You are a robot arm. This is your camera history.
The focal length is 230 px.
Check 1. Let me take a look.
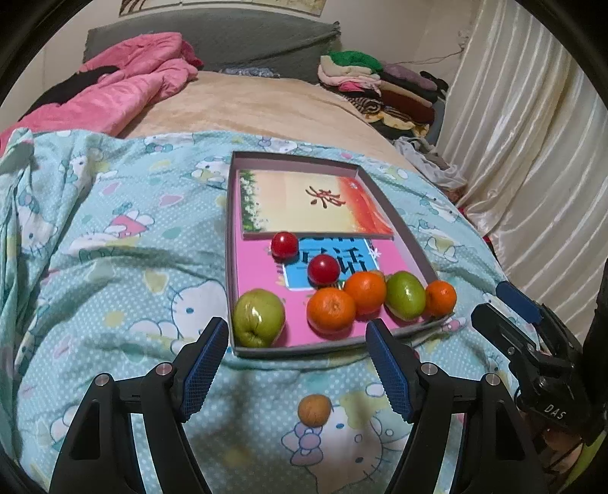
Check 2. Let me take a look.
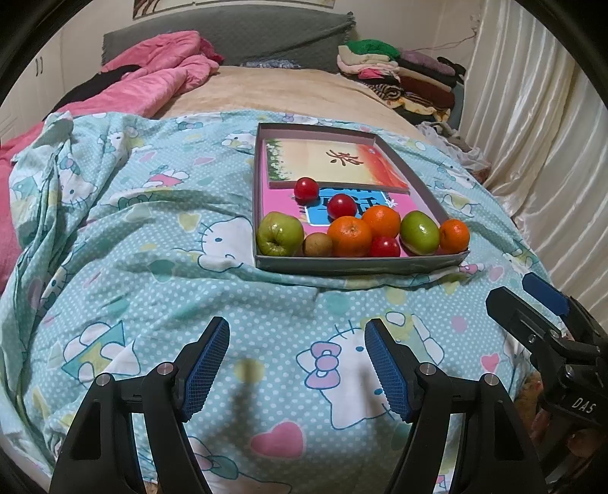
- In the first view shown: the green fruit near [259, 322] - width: 4 cm
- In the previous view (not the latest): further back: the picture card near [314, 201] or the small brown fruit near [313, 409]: the picture card
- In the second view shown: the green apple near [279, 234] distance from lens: 18 cm
